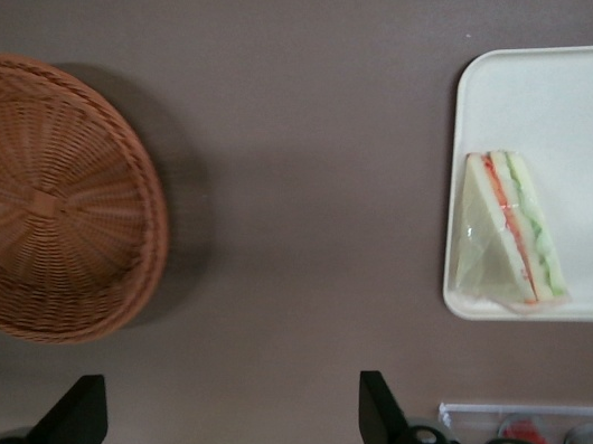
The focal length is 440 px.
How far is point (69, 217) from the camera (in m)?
0.462
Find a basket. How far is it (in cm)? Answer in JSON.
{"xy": [40, 196], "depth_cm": 45.8}
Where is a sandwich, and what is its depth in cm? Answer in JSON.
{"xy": [506, 229], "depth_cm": 42.1}
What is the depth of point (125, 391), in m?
0.549
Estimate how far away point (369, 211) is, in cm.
44.7
